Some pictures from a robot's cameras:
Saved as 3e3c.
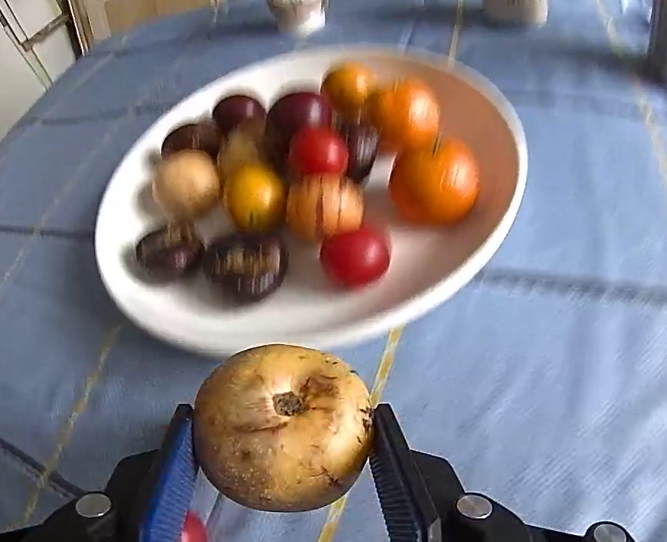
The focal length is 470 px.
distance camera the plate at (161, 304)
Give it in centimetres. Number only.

23.3

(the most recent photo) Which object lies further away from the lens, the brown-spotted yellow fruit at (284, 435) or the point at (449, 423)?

point at (449, 423)

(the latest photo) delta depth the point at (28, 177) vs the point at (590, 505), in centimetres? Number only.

25.4

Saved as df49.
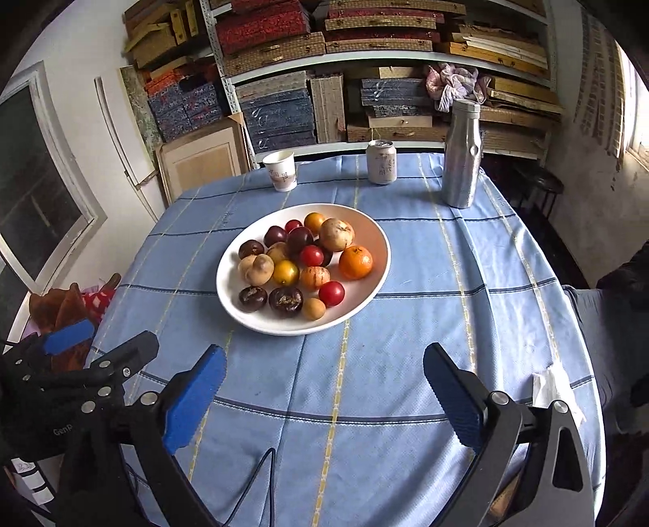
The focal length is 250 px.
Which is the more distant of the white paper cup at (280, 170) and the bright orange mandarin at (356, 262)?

white paper cup

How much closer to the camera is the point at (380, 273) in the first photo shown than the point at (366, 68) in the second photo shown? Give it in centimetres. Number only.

73.5

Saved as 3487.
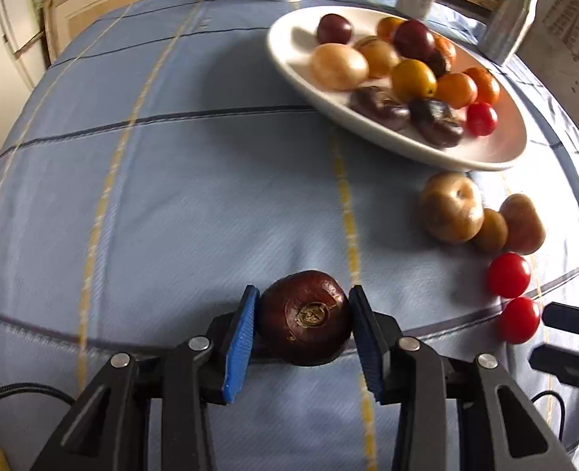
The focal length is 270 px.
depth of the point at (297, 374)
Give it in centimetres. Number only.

11.7

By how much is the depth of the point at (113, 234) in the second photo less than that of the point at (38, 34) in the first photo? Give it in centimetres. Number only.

18.7

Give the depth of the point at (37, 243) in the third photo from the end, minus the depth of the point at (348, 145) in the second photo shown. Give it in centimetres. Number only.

-91.0

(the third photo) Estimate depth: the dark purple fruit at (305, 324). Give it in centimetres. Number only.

10.5

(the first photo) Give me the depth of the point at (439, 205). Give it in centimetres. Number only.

22.3

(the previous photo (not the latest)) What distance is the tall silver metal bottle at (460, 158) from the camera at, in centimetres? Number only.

36.2

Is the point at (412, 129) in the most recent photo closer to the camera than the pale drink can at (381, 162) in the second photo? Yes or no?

yes

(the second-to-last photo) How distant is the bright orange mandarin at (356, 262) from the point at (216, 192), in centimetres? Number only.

51.5

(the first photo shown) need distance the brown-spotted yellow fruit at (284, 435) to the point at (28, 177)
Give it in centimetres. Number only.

44.9

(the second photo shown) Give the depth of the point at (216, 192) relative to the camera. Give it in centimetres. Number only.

63.0

